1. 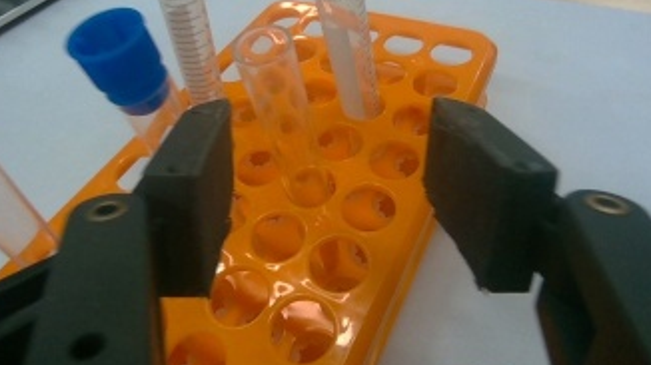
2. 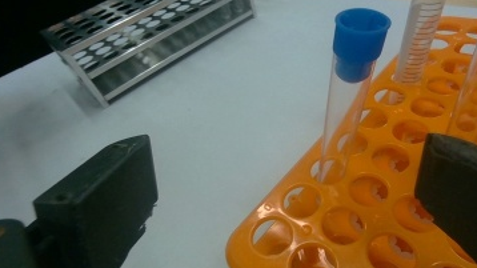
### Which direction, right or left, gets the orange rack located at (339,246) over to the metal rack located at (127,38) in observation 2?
left

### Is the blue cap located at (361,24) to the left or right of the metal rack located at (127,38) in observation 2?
right

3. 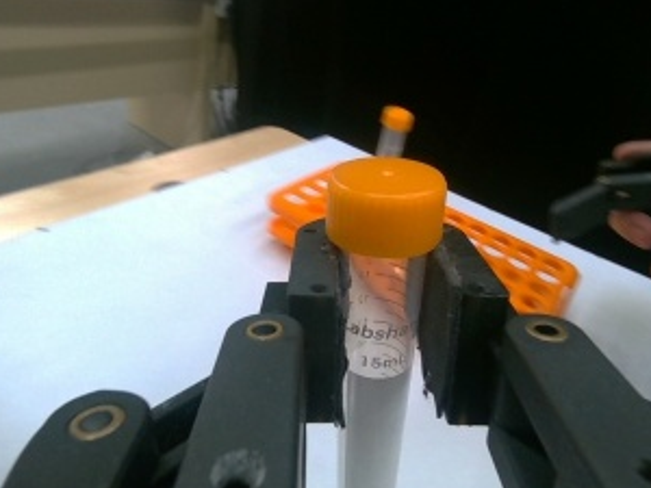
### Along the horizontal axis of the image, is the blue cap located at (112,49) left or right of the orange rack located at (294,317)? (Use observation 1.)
left

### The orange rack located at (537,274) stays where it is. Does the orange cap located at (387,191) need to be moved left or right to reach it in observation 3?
right

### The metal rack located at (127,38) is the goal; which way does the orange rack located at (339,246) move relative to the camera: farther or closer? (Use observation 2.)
farther

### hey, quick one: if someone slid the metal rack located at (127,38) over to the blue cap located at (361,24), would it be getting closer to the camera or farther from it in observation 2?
closer

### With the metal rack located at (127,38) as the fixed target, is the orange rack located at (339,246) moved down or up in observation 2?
up

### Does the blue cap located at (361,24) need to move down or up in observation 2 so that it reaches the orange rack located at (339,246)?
down

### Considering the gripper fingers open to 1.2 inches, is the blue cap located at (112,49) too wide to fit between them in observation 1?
no

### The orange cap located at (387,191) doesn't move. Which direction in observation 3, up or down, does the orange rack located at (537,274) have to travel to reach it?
up

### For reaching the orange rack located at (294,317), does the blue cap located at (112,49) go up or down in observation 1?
down

